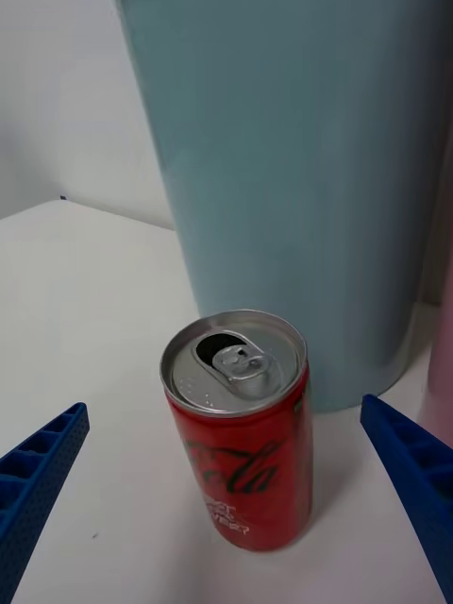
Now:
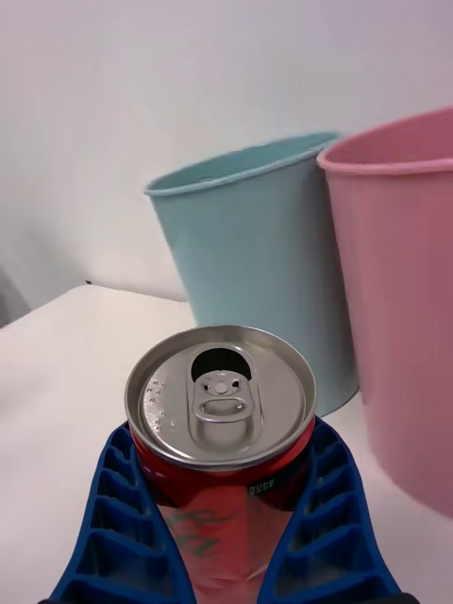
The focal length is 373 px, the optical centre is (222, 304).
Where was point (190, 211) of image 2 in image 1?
[189, 3]
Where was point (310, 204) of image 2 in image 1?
[438, 18]
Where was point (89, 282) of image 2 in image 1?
[63, 198]
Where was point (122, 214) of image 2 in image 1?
[103, 106]
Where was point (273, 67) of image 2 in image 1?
out of view
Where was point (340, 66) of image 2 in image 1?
out of view
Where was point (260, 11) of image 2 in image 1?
out of view
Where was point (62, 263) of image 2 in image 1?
[34, 172]
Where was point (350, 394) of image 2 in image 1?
[392, 381]
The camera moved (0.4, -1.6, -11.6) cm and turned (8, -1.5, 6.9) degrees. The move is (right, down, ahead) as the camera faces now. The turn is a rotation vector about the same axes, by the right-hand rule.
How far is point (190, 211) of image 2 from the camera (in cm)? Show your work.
Same point in image 1: (189, 3)
Lens distortion: too large to triangulate
Estimated depth: about 24.7 cm
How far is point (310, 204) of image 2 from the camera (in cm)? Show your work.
Same point in image 1: (438, 18)
Lens distortion: small
With the camera's turn undone = (438, 18) rotated by (-8, 1.5, -6.9) degrees = (400, 68)
Parallax in y = 68 - 204 = -136 px
Pixels from centre = 68 - 304 = -236 px
Depth = (focal length * move down - pixels from centre * move ahead) / parallax = (373 * (-1.6) - (-236) * (-11.6)) / (-136) = (-596.8 - 2737.6) / (-136) = -3334.4 / (-136) = 24.5 cm
